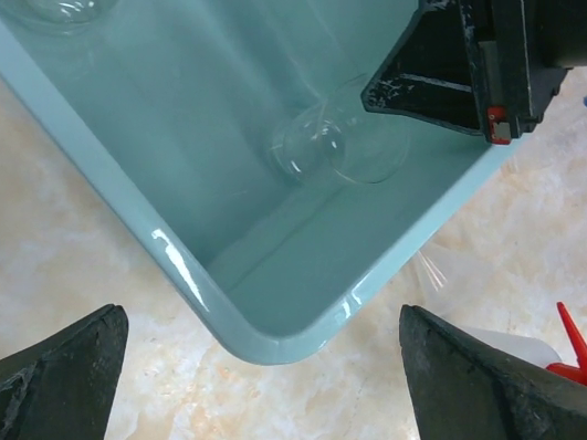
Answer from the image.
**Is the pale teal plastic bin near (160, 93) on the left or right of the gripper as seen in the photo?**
left

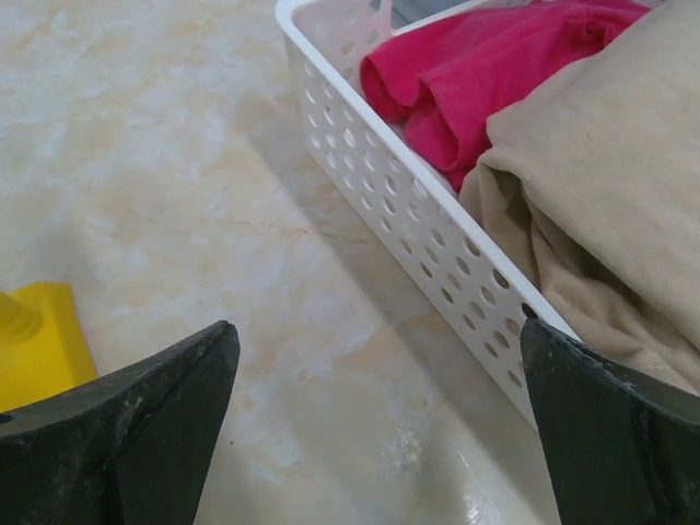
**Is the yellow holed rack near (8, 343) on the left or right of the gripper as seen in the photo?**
left

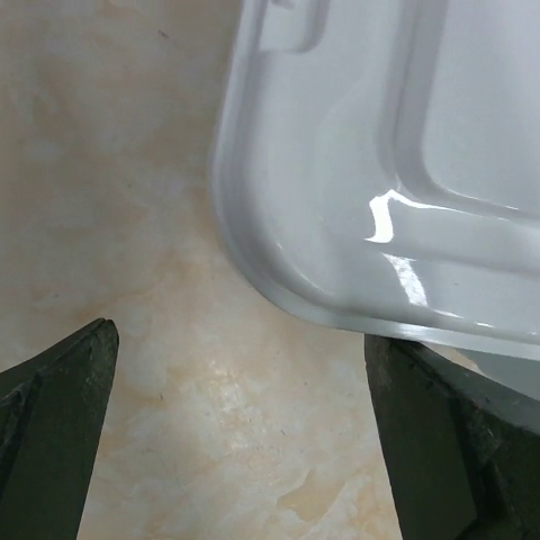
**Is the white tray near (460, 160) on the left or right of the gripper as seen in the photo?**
right

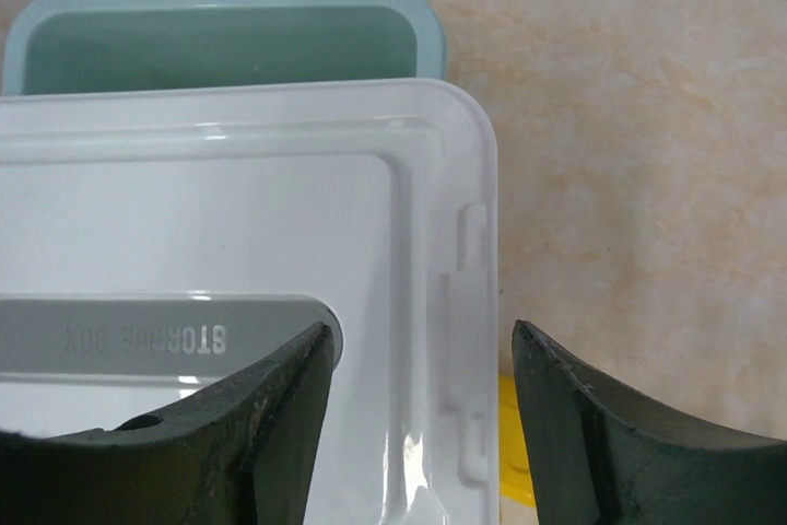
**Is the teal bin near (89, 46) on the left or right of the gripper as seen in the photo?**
left

